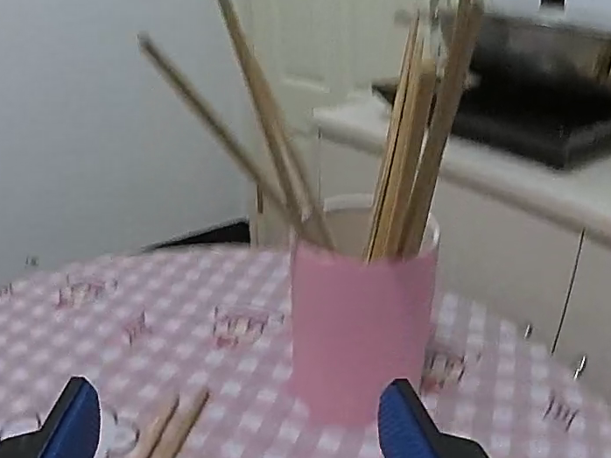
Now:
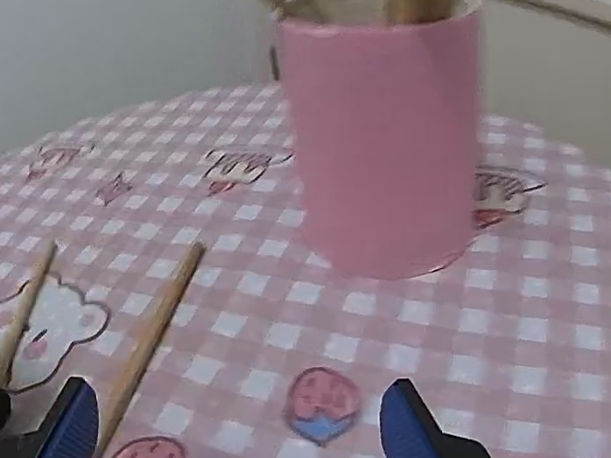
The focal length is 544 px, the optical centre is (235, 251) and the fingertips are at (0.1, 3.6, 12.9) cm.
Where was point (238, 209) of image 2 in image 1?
[240, 362]
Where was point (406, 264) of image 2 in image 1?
[366, 417]
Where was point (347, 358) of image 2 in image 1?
out of view
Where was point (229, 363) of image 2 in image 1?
out of view
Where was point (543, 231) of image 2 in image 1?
[473, 395]
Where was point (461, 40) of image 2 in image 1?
[423, 271]
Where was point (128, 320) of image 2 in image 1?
[152, 438]
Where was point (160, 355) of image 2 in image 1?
out of view
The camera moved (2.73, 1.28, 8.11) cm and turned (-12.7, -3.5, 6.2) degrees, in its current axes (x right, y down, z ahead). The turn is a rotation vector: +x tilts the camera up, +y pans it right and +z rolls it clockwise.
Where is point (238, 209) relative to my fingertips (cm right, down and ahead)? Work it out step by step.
In image 1: (240, 362)
Lens distortion: small
Corrected for the turn = (240, 362) rotated by (12.7, 3.5, -6.2) degrees = (278, 237)
Disparity in x = 278 - 238 = 40 px
Pixels from centre = 278 - 235 = 43 px
Depth = (focal length * move right - pixels from centre * move ahead) / disparity = (544 * 2.73 - 43 * 8.11) / 40 = (1485.12 - 348.73) / 40 = 1136.39 / 40 = 28.4 cm
Right of the camera = (x - centre x) * depth / focal length = (238 - 235) * 28.4 / 544 = 0.2 cm
Down from the camera = (y - centre y) * depth / focal length = (209 - 251) * 28.4 / 544 = -2.2 cm
Offset = (right, down, depth) - fingertips = (0.2, -2.2, 28.4) - (0.1, 3.6, 12.9) = (0.1, -5.8, 15.5) cm
Between the fingers? no
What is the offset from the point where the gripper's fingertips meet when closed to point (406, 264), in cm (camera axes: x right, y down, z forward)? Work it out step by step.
In image 1: (366, 417)
Lens distortion: too large to triangulate
Depth: about 21.9 cm
Right of the camera: about 7.1 cm
Down from the camera: about 0.5 cm
Offset = (right, down, depth) - fingertips = (7.1, 0.5, 21.9) - (0.1, 3.6, 12.9) = (7.0, -3.1, 9.0) cm
Between the fingers? no
